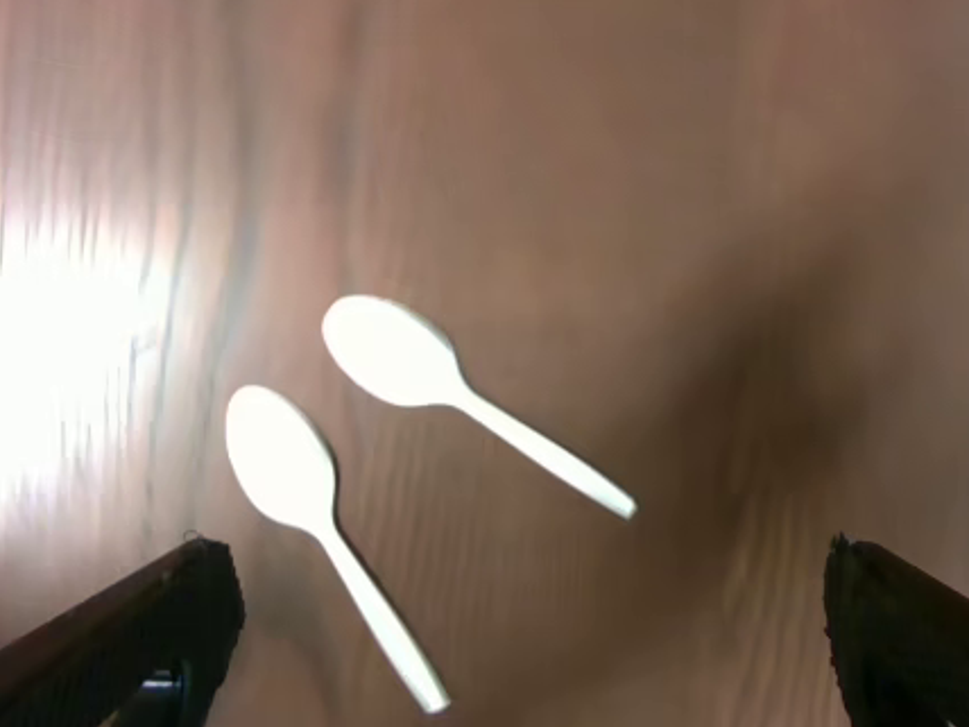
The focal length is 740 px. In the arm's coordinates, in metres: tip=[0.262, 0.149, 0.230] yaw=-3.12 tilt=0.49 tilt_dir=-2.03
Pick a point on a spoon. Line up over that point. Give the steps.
Spoon: pixel (390, 347)
Where the gripper would land: (392, 384)
Gap right in the picture ≈ -0.001 m
Gap up in the picture ≈ 0.016 m
Picture right, in the arm's axes = (cos(yaw), sin(yaw)) = (cos(-3.12), sin(-3.12)) = (-1.000, -0.022)
Picture up, in the arm's axes = (-sin(yaw), cos(yaw)) = (0.022, -1.000)
Move = gap right × picture right + gap up × picture up = -0.001 × (-1.000, -0.022) + 0.016 × (0.022, -1.000) = (0.001, -0.016) m
New position = tip + move = (0.262, 0.149) + (0.001, -0.016) = (0.263, 0.133) m
Distance to move = √(0.001² + (-0.016)²) = 0.016 m
Lined up already (within 0.02 m)? 0.016 < 0.02, so yes
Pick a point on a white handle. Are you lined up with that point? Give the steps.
White handle: pixel (546, 454)
Where the gripper would land: (392, 384)
Gap right in the picture ≈ 0.071 m
Gap up in the picture ≈ -0.034 m
Picture right, in the arm's axes = (cos(yaw), sin(yaw)) = (cos(-3.12), sin(-3.12)) = (-1.000, -0.022)
Picture up, in the arm's axes = (-sin(yaw), cos(yaw)) = (0.022, -1.000)
Move = gap right × picture right + gap up × picture up = 0.071 × (-1.000, -0.022) + (-0.034) × (0.022, -1.000) = (-0.072, 0.032) m
New position = tip + move = (0.262, 0.149) + (-0.072, 0.032) = (0.190, 0.181) m
Distance to move = √((-0.072)² + 0.032²) = 0.079 m
Lined up (within 0.02 m)? 0.079 ≥ 0.02, so no
